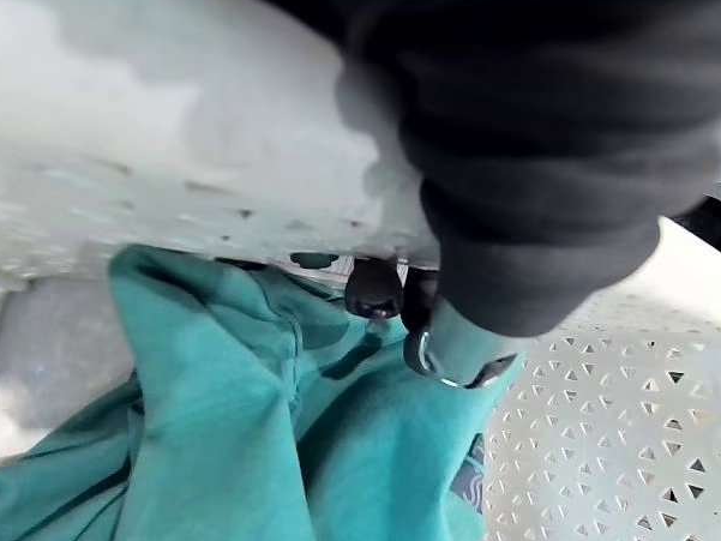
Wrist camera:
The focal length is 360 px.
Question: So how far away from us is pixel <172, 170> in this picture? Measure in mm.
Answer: Pixel <172, 170> sits about 57 millimeters away.

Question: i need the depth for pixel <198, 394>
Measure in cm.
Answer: 11.0 centimeters or so.

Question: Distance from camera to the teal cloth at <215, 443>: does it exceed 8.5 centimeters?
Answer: yes

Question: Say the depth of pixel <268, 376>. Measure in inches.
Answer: I'd estimate 4.6 inches.

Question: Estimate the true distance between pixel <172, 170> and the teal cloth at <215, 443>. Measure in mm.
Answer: About 86 millimeters.

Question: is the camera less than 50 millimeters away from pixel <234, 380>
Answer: no

